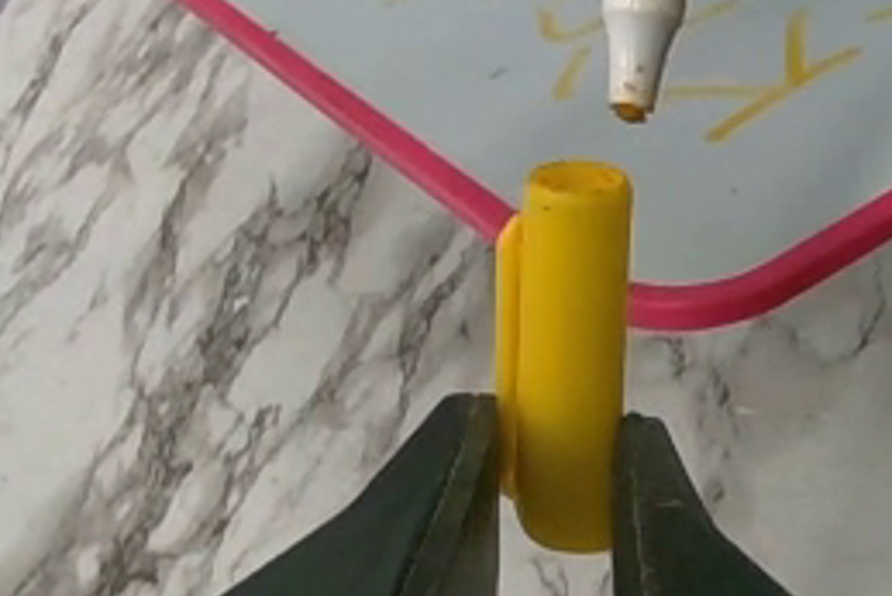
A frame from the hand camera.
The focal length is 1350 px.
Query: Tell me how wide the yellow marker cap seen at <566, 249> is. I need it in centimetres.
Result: 1.3 cm or so.
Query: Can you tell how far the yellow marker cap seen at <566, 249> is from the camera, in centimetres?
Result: Roughly 13.3 cm.
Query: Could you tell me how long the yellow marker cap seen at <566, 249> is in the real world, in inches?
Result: around 1.6 in
